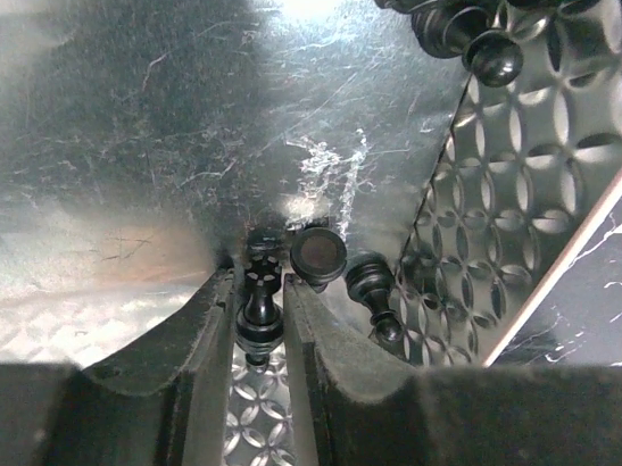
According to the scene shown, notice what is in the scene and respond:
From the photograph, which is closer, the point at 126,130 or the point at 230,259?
the point at 126,130

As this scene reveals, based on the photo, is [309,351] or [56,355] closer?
[309,351]

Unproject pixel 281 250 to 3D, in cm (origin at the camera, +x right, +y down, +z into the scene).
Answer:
(-0.9, 0.5, 14.4)

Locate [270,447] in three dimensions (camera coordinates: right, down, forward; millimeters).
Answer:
(-14, 74, 170)

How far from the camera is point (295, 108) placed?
4.29 inches

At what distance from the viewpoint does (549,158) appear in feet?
0.310

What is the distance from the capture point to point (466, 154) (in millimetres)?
120

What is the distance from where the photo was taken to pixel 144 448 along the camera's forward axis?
5.1 centimetres

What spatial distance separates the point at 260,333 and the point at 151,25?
3.53 inches

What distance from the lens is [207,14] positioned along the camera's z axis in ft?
0.291

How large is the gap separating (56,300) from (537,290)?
0.406 ft

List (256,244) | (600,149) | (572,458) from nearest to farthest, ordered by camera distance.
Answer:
(572,458)
(600,149)
(256,244)

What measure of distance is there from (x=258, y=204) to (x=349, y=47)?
46 mm

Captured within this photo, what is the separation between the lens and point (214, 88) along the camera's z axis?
10.0cm

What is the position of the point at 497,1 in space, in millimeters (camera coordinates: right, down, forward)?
(34, -42, 92)

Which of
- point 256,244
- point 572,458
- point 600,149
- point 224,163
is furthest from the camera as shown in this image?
point 256,244

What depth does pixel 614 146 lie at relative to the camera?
0.080 meters

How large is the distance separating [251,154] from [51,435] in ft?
0.294

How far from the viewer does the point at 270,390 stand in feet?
0.597

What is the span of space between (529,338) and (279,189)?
0.590 ft

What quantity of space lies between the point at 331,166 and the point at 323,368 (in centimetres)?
6.1

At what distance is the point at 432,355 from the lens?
0.491 ft

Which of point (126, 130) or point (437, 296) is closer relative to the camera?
point (126, 130)
